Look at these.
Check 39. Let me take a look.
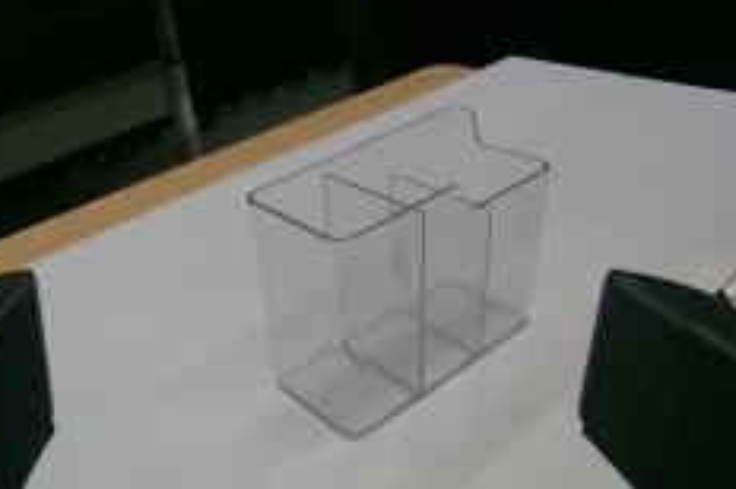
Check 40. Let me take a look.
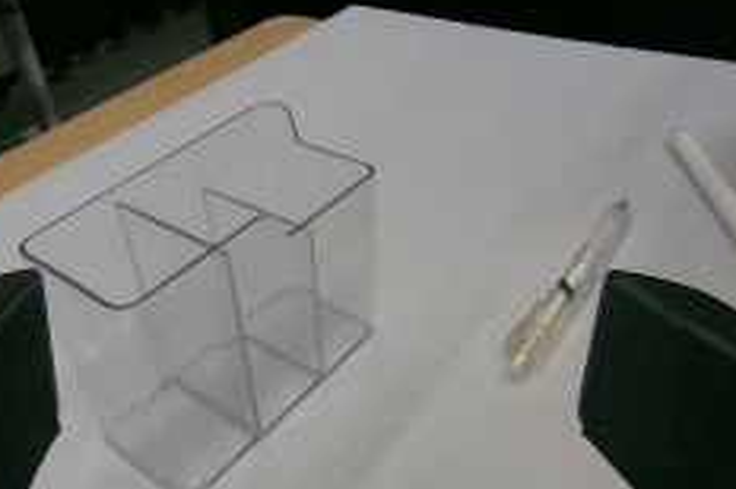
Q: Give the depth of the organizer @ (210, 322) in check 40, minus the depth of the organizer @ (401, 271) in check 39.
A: -39mm
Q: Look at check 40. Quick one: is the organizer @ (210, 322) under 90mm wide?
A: No
